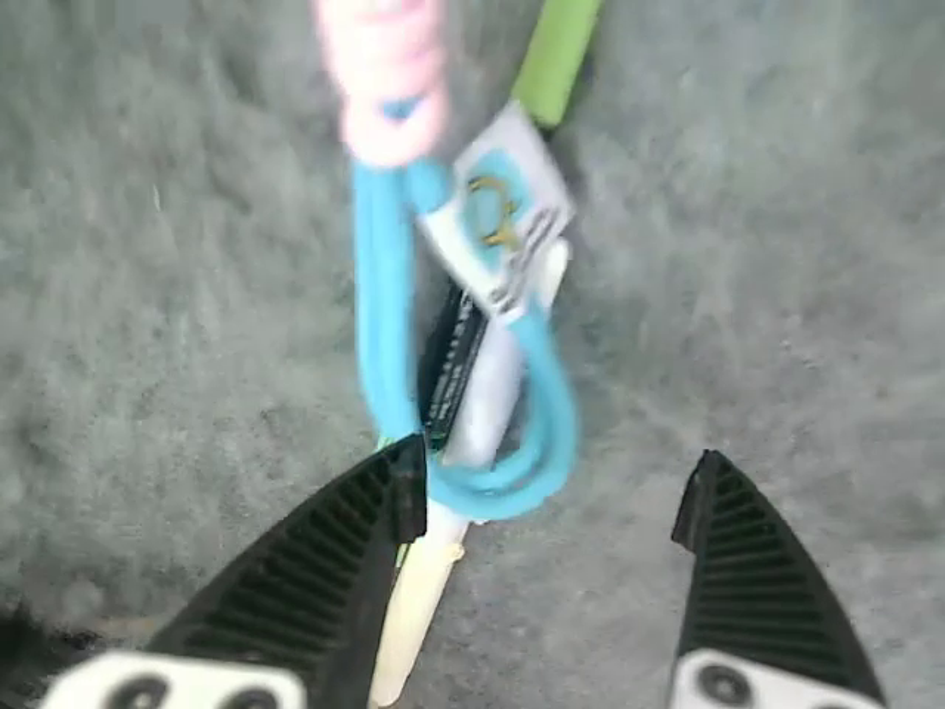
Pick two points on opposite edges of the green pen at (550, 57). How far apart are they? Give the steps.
True size ~ 1.0 cm
Endpoints: (527, 49), (580, 67)
Size in the image = sqrt((580 - 527)**2 + (67 - 49)**2) = 56 px
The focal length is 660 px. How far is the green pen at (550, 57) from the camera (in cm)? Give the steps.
Distance from the camera = focal length * true size / size in the image = 660 * 1.0 / 56 = 11.8 cm
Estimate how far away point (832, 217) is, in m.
0.139
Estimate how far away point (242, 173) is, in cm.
13.5
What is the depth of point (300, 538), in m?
0.099
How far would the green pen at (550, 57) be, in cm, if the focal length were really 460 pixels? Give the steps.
Distance from the camera = focal length * true size / size in the image = 460 * 1.0 / 56 = 8.2 cm
